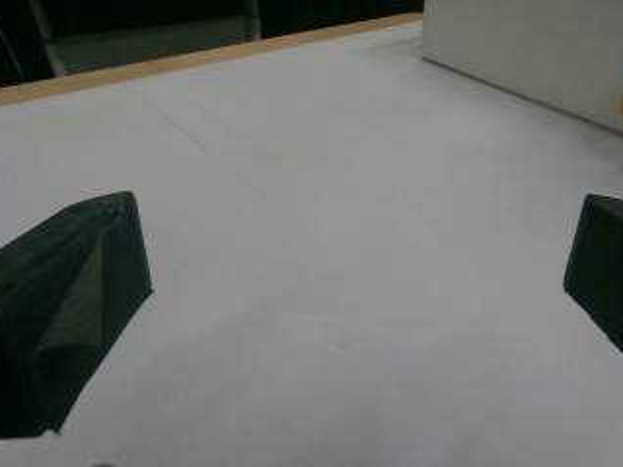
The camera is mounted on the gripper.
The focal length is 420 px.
I need to know if the point at x=238, y=432 is closer than 90 millimetres to the camera. Return a boolean.
Answer:
False
If you measured from the camera, would the point at x=267, y=279 or the point at x=351, y=82 be closer?
Answer:
The point at x=267, y=279.
Give me the range from the camera to the point at x=71, y=285.
Answer:
67 millimetres.
Quick sanity check: the point at x=464, y=261 more than 100 millimetres out from the camera? Return a boolean.
Answer:
True
Tell me the distance from the viewpoint to the point at x=197, y=222.
Answer:
235 millimetres.
please estimate depth for the point at x=108, y=222
Answer:
76 millimetres.
Please estimate how far the point at x=197, y=222 lies from the point at x=351, y=82.
Answer:
237 millimetres.
